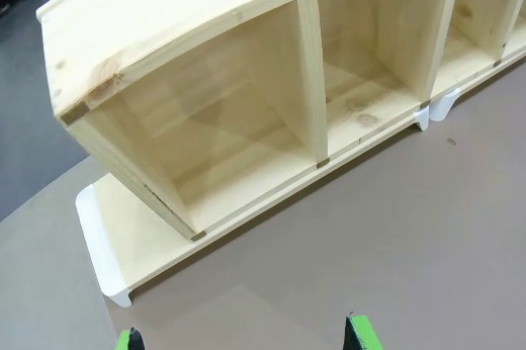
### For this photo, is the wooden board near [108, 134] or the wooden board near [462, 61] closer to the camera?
The nearer one is the wooden board near [108, 134].

